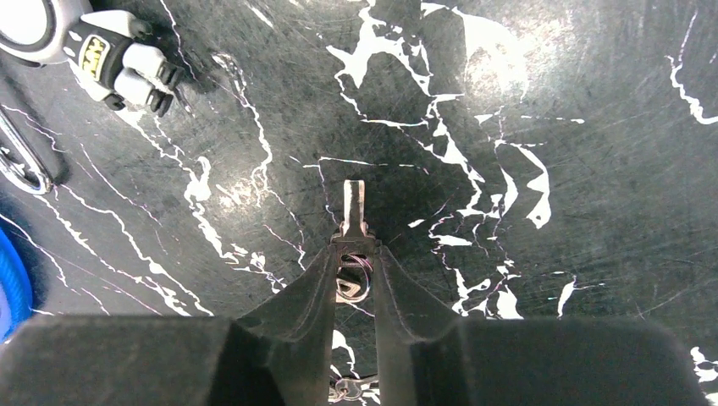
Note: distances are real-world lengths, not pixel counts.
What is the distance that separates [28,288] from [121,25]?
0.542 feet

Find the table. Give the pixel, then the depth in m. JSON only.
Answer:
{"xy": [593, 169], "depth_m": 0.122}

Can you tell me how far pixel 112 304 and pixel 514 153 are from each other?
0.208 m

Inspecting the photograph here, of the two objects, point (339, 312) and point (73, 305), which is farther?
point (73, 305)

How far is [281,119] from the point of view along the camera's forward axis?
0.125m

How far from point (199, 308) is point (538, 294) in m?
0.161

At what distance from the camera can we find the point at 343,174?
134 mm

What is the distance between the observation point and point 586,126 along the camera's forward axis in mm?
114

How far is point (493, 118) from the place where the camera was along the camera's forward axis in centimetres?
11.7

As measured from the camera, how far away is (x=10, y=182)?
15.6 cm

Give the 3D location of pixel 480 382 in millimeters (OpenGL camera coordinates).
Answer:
(10, -15, -30)

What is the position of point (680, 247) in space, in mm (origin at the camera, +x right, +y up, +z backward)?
(118, -15, -133)

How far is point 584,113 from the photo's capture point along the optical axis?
0.112 meters

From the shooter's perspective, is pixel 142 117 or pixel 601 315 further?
pixel 601 315

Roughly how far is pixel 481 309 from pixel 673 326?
0.080 meters

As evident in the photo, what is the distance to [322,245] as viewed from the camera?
6.04 inches

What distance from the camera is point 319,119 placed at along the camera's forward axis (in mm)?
124

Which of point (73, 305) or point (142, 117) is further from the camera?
point (73, 305)
